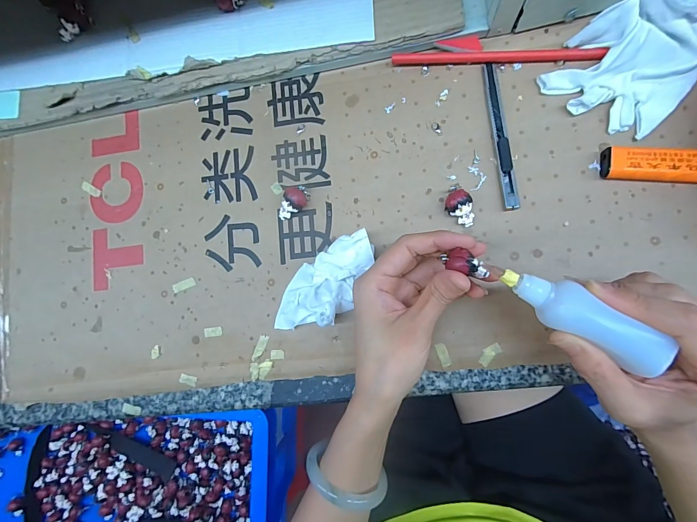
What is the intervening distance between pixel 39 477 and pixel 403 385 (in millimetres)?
718

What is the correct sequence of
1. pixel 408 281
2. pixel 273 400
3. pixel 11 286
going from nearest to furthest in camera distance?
1. pixel 408 281
2. pixel 273 400
3. pixel 11 286

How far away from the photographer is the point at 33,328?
320mm

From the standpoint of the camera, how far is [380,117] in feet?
0.97

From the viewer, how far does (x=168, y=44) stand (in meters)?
0.31

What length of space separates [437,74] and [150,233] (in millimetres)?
292

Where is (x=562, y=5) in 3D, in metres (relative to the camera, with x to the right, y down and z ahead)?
(0.167, -0.200, 0.267)

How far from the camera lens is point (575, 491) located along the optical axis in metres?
0.34

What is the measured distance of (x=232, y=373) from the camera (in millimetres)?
293

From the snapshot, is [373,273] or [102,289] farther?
[102,289]

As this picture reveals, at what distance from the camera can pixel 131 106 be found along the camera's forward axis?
1.033 feet

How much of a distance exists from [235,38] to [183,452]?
1.890 ft

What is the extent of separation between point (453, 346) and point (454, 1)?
0.922 ft

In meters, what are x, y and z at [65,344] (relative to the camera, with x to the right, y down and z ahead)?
(-0.260, 0.077, 0.314)

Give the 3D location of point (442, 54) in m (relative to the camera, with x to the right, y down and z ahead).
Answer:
(0.080, -0.176, 0.290)

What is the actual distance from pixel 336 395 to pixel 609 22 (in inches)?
14.12

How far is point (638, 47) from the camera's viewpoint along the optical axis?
257 millimetres

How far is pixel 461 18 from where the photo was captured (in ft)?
0.91

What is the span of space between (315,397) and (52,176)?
1.071 feet

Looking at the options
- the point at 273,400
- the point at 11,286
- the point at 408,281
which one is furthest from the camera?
the point at 11,286

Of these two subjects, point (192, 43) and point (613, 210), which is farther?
point (192, 43)

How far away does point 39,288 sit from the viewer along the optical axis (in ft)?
1.06
